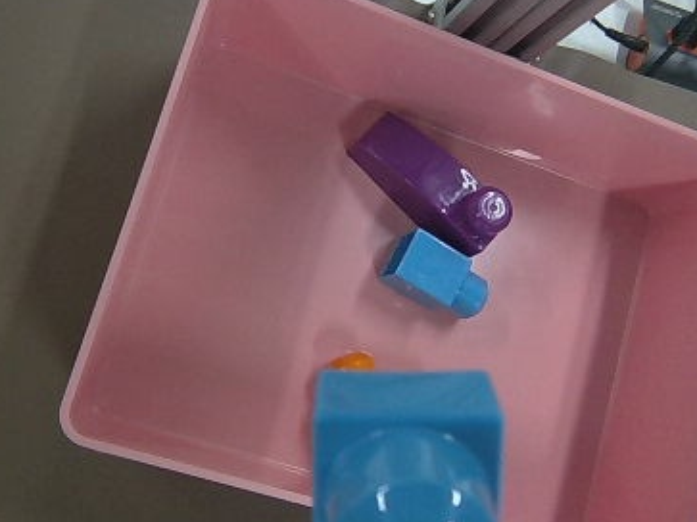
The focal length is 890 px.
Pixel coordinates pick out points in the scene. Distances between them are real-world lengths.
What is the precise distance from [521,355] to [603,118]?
0.153 meters

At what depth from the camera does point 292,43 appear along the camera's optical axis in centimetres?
49.6

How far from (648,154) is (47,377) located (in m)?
0.357

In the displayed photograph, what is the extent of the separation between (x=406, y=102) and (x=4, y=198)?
234mm

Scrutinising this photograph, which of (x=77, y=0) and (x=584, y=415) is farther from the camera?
(x=584, y=415)

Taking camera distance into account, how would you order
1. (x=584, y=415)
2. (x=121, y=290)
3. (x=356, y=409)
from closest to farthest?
(x=356, y=409), (x=121, y=290), (x=584, y=415)

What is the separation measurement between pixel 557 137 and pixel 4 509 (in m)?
0.367

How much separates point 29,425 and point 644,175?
38.1 centimetres

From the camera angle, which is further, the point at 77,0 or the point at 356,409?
the point at 77,0

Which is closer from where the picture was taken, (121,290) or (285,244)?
(121,290)

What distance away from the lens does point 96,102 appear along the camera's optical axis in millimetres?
501

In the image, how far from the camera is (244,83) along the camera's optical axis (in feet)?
1.715

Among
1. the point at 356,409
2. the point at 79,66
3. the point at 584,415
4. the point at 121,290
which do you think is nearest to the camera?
the point at 356,409

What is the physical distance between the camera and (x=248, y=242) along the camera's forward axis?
0.512 m

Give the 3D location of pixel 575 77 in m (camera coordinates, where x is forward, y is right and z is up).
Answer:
(0.583, 0.148, 0.120)

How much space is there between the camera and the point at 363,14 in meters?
0.449

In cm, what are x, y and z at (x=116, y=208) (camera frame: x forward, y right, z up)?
(49.6, -12.9, 2.9)

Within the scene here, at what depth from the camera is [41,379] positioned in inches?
18.71

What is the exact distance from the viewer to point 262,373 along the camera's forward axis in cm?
50.5

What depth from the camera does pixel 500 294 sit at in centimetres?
55.0

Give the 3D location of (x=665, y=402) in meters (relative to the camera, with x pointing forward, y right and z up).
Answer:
(0.513, 0.181, -0.081)

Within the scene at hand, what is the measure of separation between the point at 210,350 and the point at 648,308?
0.271 meters

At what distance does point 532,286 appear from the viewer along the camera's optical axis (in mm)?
557
